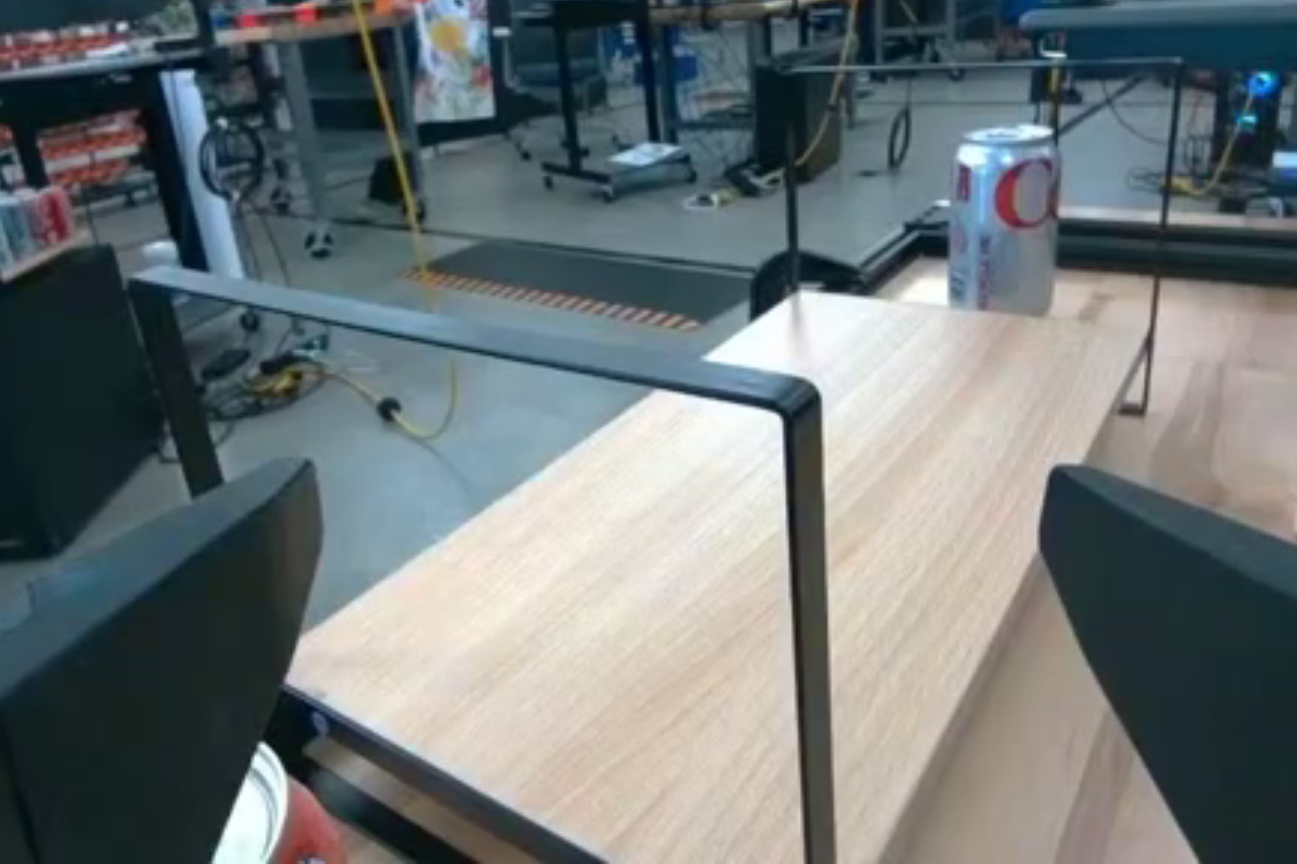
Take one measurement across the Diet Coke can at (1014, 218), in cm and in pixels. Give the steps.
Physical size ≈ 6.3 cm
Edge pixels: (952, 215), (1057, 221)
Size in pixels = sqrt((1057 - 952)^2 + (221 - 215)^2) = 105 px
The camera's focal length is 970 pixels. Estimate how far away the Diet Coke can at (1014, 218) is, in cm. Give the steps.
Depth = focal length * physical size / size in pixels = 970 * 6.3 / 105 = 58.2 cm
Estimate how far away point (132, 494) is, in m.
2.451
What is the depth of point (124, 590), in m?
0.073
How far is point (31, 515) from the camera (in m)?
2.154
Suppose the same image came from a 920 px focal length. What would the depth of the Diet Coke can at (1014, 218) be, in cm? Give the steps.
Depth = focal length * physical size / size in pixels = 920 * 6.3 / 105 = 55.2 cm
